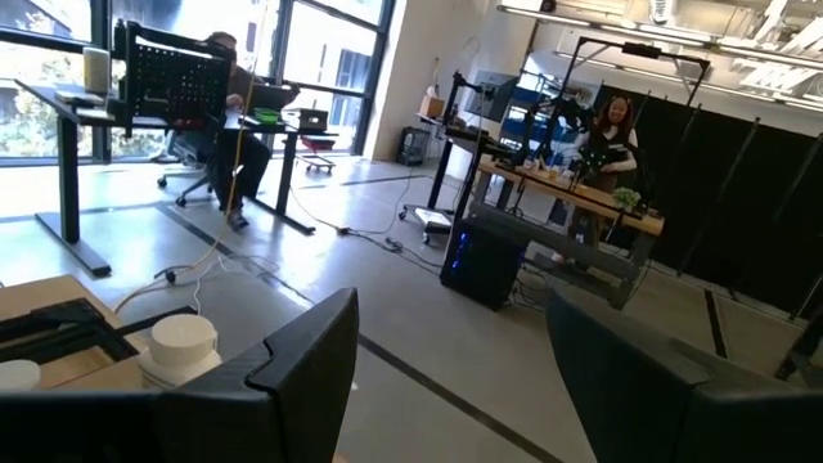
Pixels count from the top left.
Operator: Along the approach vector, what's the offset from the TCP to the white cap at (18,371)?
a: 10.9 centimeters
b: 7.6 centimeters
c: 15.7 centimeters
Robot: a: 10.9 centimeters
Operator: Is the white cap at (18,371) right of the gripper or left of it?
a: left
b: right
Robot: a: left
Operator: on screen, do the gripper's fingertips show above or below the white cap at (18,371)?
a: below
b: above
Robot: b: above
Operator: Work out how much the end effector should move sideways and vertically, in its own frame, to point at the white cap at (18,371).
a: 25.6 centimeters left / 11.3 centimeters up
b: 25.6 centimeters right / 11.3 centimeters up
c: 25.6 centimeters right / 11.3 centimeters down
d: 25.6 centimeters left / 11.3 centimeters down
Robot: d: 25.6 centimeters left / 11.3 centimeters down
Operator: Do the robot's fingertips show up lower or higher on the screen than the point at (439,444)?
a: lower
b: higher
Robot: b: higher
